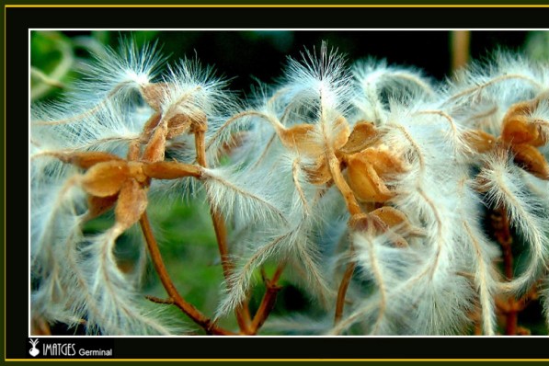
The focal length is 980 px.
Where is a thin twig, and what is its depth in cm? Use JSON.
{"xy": [507, 265], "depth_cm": 11.7}
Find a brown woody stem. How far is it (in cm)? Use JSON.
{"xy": [221, 236], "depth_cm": 11.2}
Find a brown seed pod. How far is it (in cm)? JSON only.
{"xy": [381, 224], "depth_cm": 10.4}
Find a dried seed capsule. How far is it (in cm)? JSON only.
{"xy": [170, 170], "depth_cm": 10.3}
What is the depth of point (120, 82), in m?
0.11
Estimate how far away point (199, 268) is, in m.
0.15
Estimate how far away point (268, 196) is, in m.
0.11
